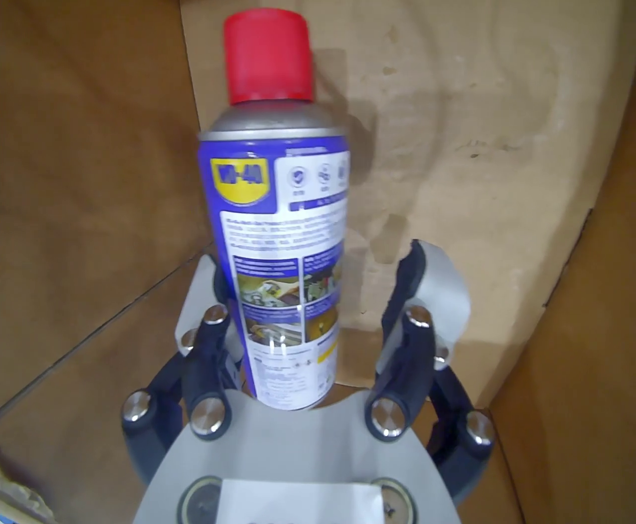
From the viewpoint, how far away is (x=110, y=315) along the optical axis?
0.310 feet

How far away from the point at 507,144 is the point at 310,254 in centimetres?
11.2

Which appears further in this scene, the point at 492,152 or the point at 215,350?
the point at 492,152

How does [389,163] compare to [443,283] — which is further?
[389,163]

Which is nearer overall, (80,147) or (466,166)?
(80,147)

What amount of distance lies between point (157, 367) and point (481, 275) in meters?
0.19

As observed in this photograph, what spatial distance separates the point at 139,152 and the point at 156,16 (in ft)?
0.22

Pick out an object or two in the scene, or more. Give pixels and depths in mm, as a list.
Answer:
- blue spray can [277,237]: 82 mm

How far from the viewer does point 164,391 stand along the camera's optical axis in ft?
0.24

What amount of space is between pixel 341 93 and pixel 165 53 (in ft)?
0.29

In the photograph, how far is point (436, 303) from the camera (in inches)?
3.22

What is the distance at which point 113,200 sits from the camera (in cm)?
9.1

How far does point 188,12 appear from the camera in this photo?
106 millimetres

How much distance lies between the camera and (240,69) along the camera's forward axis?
0.233ft

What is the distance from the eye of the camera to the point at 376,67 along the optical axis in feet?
0.35

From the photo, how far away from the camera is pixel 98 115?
79 mm

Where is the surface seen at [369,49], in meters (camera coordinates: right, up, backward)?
(0.024, 0.098, -0.103)

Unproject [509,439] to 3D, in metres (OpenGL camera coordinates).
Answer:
(0.141, -0.131, -0.168)
